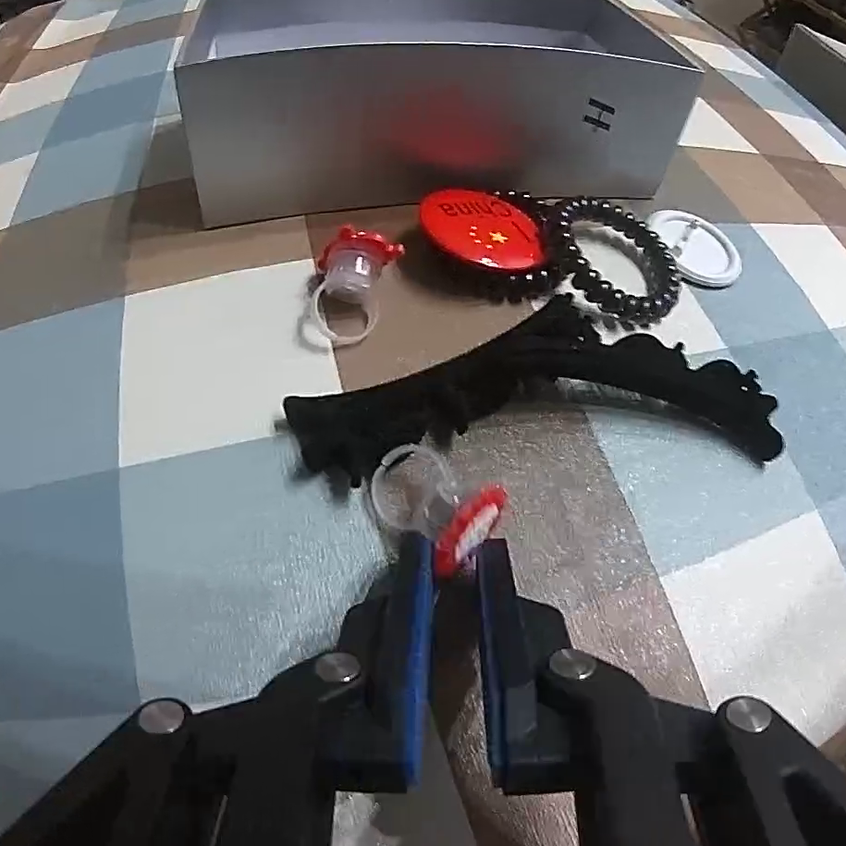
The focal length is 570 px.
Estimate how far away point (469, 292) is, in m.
0.177
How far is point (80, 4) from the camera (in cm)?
32.6
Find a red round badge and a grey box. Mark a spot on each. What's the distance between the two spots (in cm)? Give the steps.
Red round badge: at (469, 226), depth ~ 17.1 cm
Grey box: at (324, 91), depth ~ 14.9 cm
Gap in the image plane ~ 5.8 cm
Depth gap = 17.1 - 14.9 = 2.2 cm
Straight-line distance = sqrt(gap in the image plane**2 + depth gap**2) = sqrt(5.8**2 + 2.2**2) = 6.2 cm
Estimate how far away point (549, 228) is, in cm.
17.7
